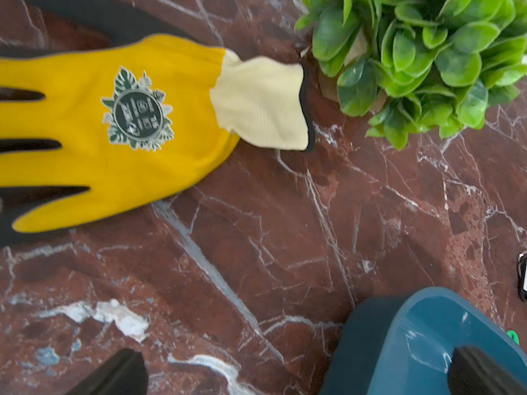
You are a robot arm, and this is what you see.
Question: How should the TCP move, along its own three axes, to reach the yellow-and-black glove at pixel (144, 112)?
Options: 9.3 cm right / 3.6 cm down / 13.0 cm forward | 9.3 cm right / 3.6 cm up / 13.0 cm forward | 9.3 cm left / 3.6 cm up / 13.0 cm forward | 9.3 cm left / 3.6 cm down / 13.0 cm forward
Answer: 9.3 cm left / 3.6 cm up / 13.0 cm forward

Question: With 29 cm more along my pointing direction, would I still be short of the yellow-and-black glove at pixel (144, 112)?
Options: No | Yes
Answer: No

